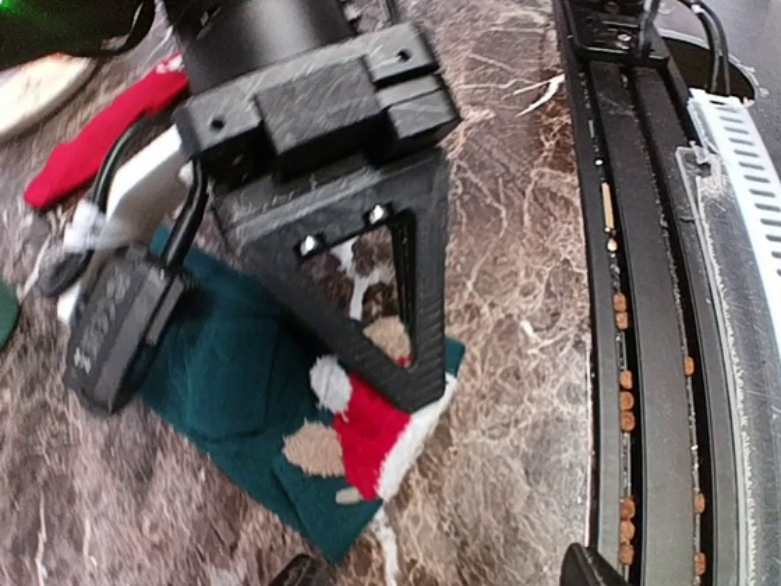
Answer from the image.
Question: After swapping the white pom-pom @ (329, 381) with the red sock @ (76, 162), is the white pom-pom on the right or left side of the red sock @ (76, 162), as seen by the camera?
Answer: left

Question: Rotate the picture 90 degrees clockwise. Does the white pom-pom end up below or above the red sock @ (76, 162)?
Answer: below

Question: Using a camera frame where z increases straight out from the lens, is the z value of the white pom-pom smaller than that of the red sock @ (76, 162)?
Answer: yes

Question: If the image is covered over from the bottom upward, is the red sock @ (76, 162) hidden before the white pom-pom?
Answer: no

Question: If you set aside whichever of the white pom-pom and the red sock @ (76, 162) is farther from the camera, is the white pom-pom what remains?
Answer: yes

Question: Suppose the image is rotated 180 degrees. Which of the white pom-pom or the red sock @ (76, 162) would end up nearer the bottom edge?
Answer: the red sock

